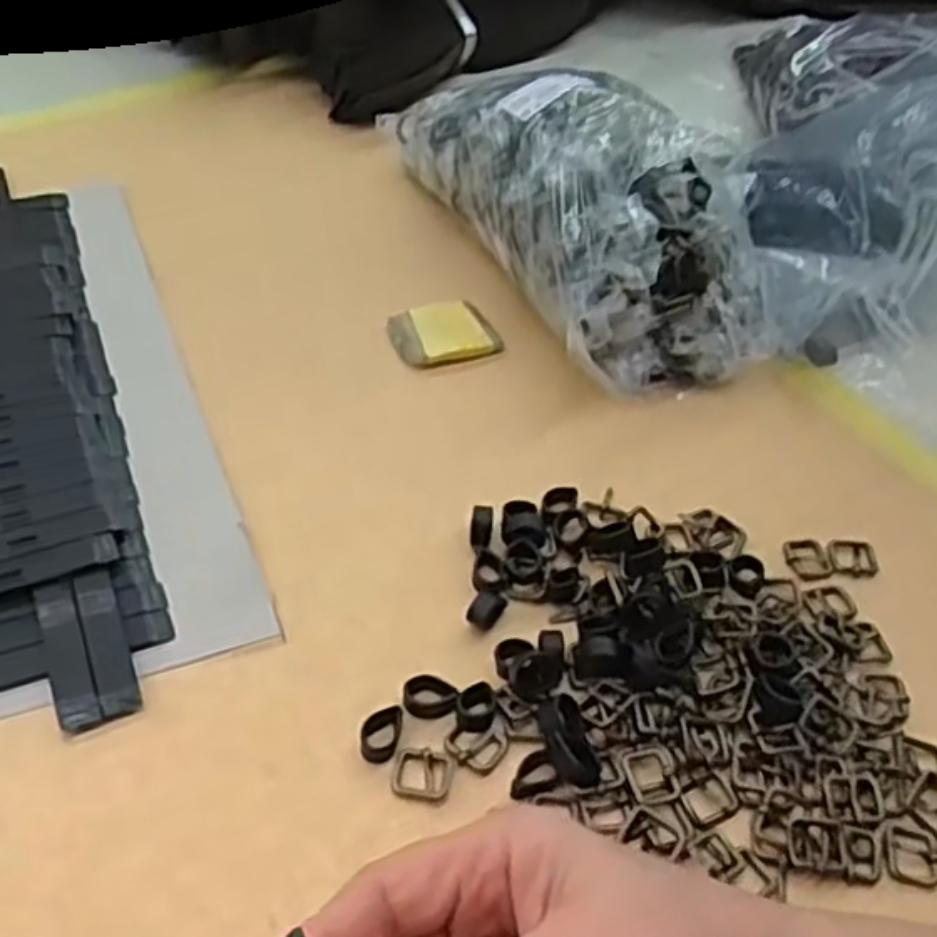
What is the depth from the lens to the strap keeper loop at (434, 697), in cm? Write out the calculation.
Edges: (402, 696), (459, 696)
True span parallel to the image plane ≈ 2.3 cm
Span in pixels = 459 - 402 = 57 px
Focal length ≈ 980 px
Depth = focal length · true span / span in pixels = 980 · 2.3 / 57 = 39.5 cm
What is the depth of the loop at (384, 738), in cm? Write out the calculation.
Edges: (382, 708), (382, 763)
True span parallel to the image plane ≈ 2.2 cm
Span in pixels = 763 - 708 = 55 px
Depth = focal length · true span / span in pixels = 980 · 2.2 / 55 = 39.2 cm
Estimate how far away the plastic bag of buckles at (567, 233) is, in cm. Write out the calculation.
Edges: (455, 78), (729, 377)
True span parallel to the image plane ≈ 24.4 cm
Span in pixels = √((729 - 455)² + (377 - 78)²) = 406 px
Depth = focal length · true span / span in pixels = 980 · 24.4 / 406 = 58.9 cm
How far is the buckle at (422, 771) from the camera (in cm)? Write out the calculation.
Edges: (391, 775), (453, 775)
True span parallel to the image plane ≈ 2.4 cm
Span in pixels = 453 - 391 = 62 px
Depth = focal length · true span / span in pixels = 980 · 2.4 / 62 = 37.9 cm
